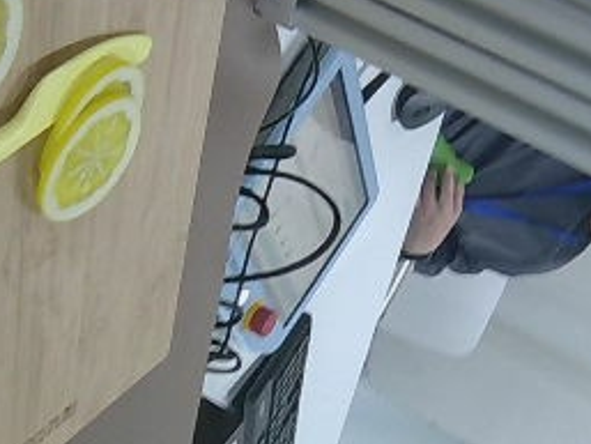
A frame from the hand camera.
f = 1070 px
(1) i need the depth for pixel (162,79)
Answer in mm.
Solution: 473
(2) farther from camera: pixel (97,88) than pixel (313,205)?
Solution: No
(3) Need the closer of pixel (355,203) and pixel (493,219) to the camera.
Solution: pixel (355,203)
